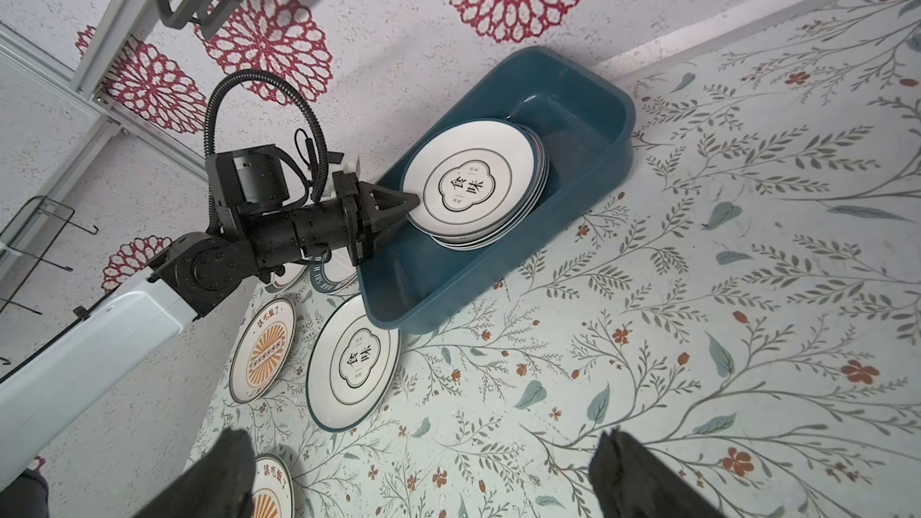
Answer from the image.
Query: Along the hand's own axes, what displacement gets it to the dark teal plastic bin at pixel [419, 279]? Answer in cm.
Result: In the end effector's own frame, reaching the dark teal plastic bin at pixel [419, 279] takes a move of 1.2 centimeters to the left, 17.4 centimeters down and 36.7 centimeters forward.
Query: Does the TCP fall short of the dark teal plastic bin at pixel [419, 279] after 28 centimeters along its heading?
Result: Yep.
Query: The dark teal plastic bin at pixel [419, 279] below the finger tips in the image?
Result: Nope.
